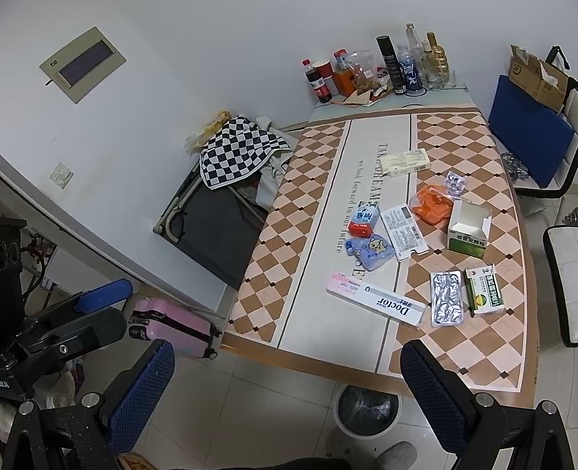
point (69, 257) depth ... 163.4 centimeters
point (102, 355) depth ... 207.9 centimeters
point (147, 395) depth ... 8.6 centimeters
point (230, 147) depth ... 140.0 centimeters
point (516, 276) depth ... 40.0 centimeters
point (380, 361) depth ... 44.7 centimeters
